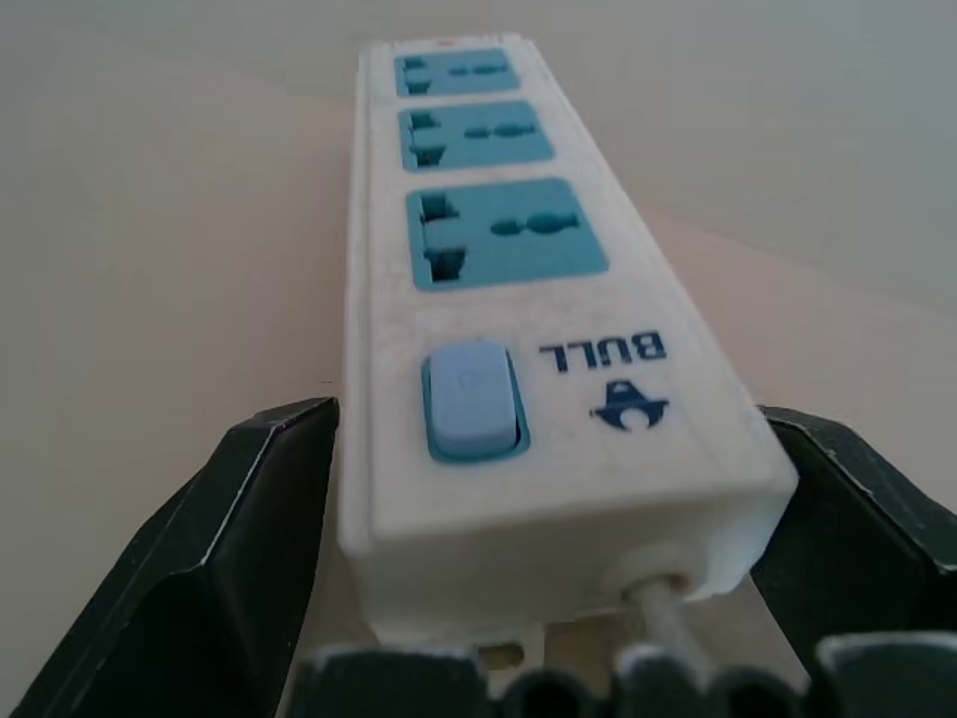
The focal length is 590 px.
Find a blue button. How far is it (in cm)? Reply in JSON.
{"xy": [473, 422], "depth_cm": 6.8}
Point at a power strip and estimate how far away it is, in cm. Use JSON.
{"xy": [557, 442], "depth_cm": 6.8}
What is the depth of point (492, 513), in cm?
6.3
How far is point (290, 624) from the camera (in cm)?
7.5
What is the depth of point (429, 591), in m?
0.068
